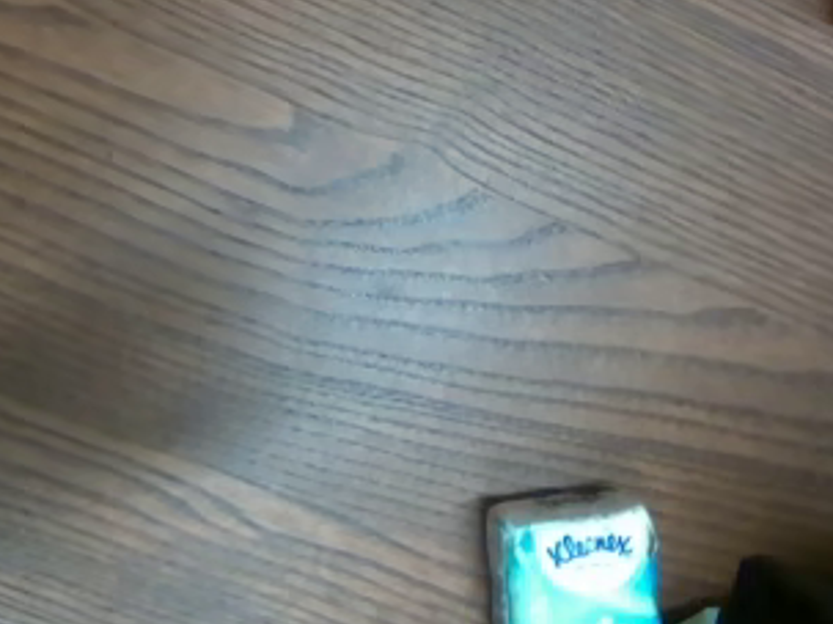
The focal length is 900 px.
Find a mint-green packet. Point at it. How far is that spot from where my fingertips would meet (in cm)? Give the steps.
Where the fingertips would meet: pixel (283, 596), depth ≈ 9.5 cm
Mint-green packet: pixel (573, 542), depth ≈ 28.7 cm
Ahead = object depth - fingertip depth = 28.7 - 9.5 = 19.2 cm
Right of the fingertips ≈ 9.1 cm
Down from the fingertips ≈ 5.1 cm
Straight-line distance = sqrt(ahead^2 + right^2 + down^2) = sqrt(19.2^2 + 9.1^2 + 5.1^2) = 21.9 cm
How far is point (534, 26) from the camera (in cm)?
30.7
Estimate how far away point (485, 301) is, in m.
0.31
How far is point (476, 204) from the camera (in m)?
0.31
